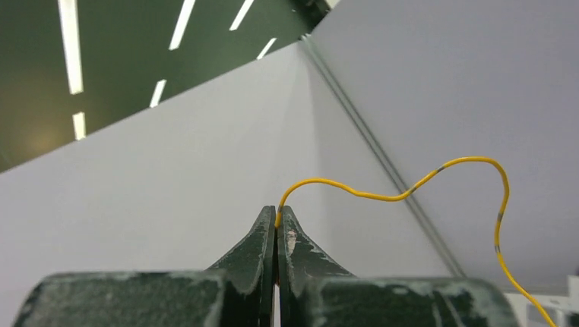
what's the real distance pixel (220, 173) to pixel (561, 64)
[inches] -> Roughly 29.3 in
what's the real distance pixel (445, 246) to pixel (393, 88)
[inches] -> Roughly 21.3 in
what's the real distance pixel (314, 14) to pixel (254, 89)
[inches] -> Roughly 86.0 in
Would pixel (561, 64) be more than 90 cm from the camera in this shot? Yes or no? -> No
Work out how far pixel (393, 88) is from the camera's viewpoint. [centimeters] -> Roughly 92.9 cm
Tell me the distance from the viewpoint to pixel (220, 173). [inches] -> Roughly 31.1 in
